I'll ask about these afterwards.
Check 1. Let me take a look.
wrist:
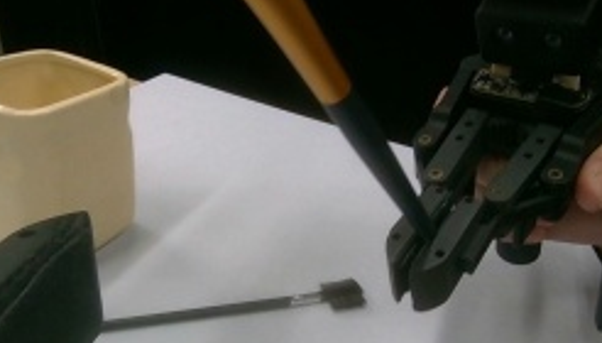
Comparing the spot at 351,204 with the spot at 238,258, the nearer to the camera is the spot at 238,258.
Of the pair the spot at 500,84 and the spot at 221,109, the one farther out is the spot at 221,109.
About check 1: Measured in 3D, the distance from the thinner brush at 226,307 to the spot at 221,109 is 29.6 centimeters.
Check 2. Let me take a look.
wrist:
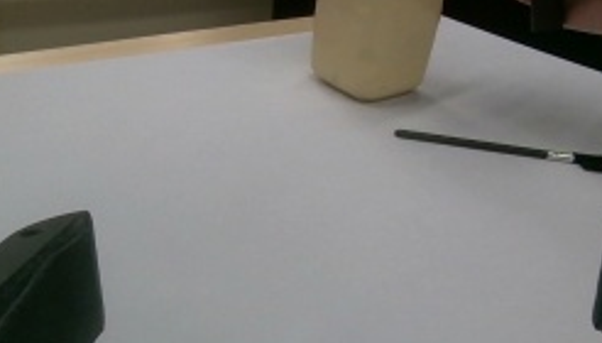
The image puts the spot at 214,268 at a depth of 25.1 centimeters.
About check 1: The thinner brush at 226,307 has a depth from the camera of 31.1 centimeters.
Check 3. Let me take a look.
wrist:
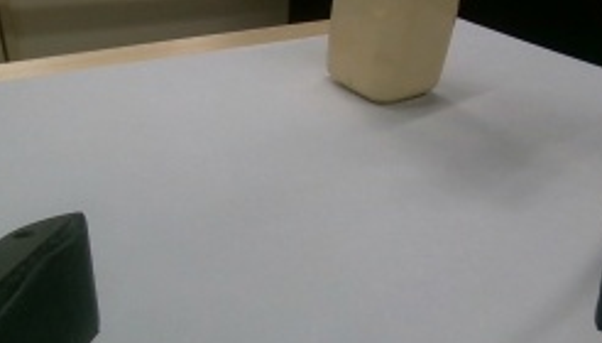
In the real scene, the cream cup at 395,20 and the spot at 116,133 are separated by 21.9 centimeters, point to point.
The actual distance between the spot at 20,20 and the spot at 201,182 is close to 130.7 centimeters.
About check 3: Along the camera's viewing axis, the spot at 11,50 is 138.5 centimeters out.
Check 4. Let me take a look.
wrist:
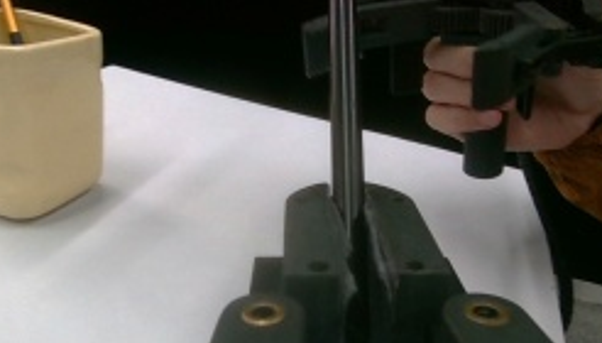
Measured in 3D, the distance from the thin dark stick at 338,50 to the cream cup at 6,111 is 21.2 centimeters.
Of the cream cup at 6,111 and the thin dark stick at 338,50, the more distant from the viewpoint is the cream cup.
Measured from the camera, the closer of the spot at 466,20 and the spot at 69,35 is the spot at 466,20.
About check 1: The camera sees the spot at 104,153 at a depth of 31.2 centimeters.
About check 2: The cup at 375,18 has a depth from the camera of 40.3 centimeters.
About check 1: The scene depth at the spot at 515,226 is 20.1 centimeters.
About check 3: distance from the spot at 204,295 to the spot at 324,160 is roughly 14.7 centimeters
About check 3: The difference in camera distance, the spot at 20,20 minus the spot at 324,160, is 101.4 centimeters.
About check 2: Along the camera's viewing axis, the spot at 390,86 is 44.3 centimeters out.
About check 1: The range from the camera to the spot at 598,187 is 20.1 centimeters.
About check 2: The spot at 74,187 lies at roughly 29.3 centimeters from the camera.
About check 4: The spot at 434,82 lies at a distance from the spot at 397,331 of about 23.3 centimeters.
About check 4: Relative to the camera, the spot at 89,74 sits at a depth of 32.5 centimeters.
